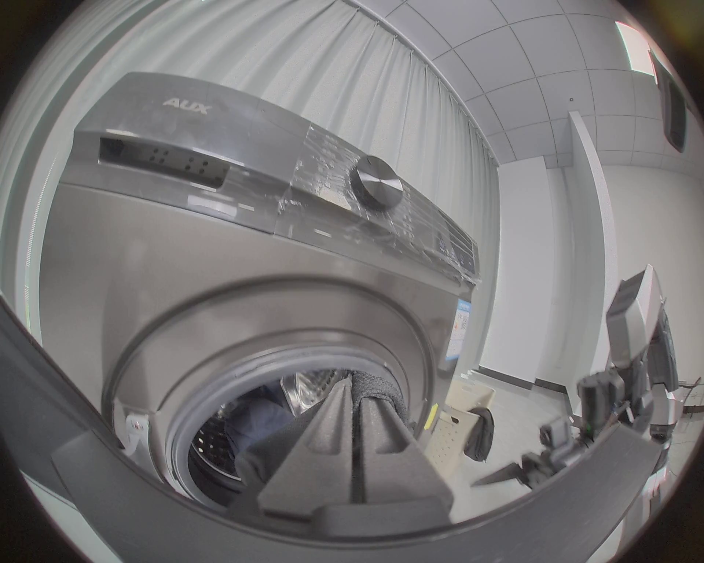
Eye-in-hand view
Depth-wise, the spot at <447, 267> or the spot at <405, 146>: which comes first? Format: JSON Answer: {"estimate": "spot at <447, 267>"}
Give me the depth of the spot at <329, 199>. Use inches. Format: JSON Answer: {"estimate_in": 6.0}
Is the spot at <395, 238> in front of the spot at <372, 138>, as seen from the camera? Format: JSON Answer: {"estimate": true}
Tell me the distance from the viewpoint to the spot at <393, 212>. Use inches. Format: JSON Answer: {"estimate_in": 7.8}
